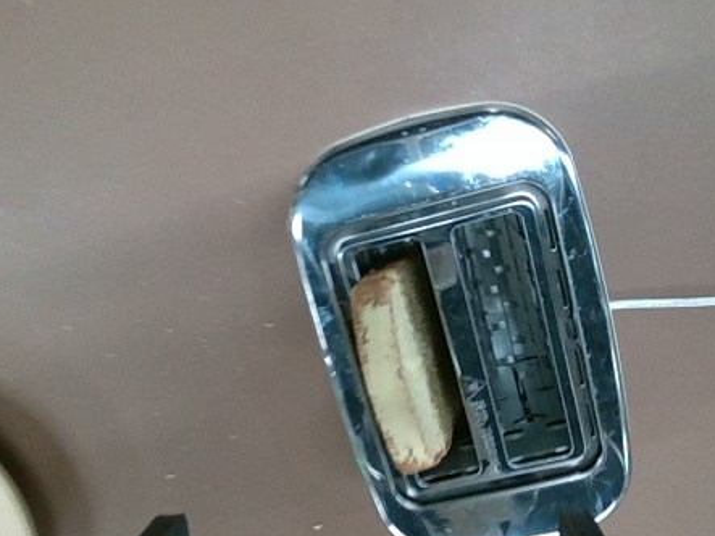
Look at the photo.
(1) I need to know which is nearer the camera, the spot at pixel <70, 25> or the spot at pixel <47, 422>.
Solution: the spot at pixel <70, 25>
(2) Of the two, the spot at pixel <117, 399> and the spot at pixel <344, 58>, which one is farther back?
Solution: the spot at pixel <117, 399>
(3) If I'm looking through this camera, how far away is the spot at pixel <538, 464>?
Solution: 13.1 in
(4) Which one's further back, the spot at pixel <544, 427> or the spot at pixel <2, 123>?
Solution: the spot at pixel <2, 123>
